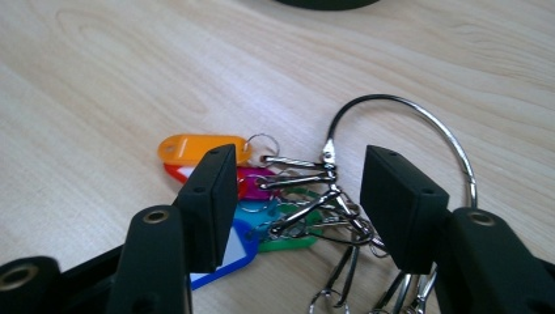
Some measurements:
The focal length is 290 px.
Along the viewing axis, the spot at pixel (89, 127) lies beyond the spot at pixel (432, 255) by 8 centimeters.
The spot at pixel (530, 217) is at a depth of 15 centimeters.
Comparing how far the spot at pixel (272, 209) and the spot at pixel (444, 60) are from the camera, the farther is the spot at pixel (444, 60).
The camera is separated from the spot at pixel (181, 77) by 17 centimeters.
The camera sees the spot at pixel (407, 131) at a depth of 16 centimeters.
